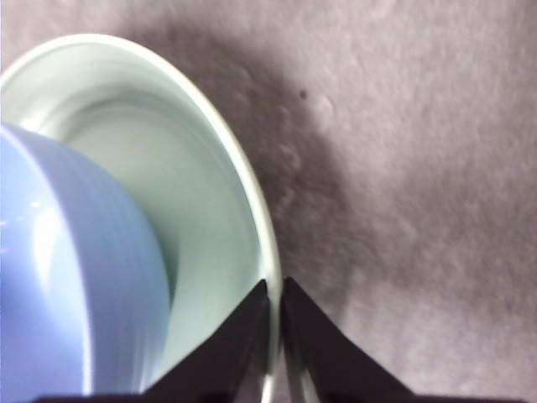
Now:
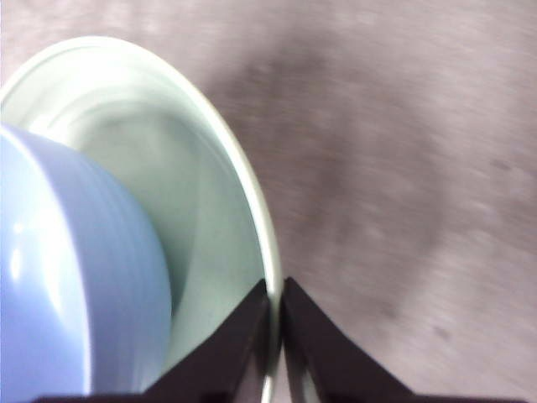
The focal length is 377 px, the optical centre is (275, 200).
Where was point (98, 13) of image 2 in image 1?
out of view
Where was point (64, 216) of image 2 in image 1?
moved
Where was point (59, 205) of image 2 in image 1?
moved
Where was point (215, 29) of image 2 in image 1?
out of view
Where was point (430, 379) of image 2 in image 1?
hidden
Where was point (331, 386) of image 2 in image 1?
on the gripper
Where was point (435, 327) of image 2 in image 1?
hidden
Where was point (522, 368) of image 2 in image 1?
hidden
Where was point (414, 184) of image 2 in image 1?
hidden
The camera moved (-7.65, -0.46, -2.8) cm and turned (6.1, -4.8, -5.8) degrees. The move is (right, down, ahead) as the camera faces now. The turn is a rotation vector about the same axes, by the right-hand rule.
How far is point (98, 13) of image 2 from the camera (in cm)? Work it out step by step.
In image 1: out of view, so can't triangulate
Depth by eye ≈ 36.7 cm
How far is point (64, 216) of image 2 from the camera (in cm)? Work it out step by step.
In image 1: it moved, so can't triangulate
Depth by eye ≈ 11.7 cm
